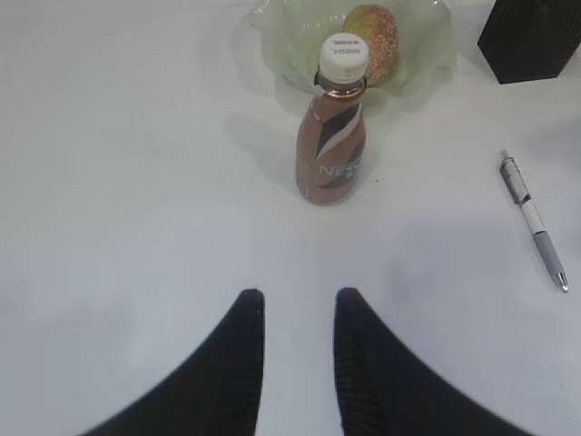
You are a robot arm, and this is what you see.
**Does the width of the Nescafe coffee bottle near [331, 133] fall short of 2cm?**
No

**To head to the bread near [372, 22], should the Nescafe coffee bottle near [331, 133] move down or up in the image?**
Up

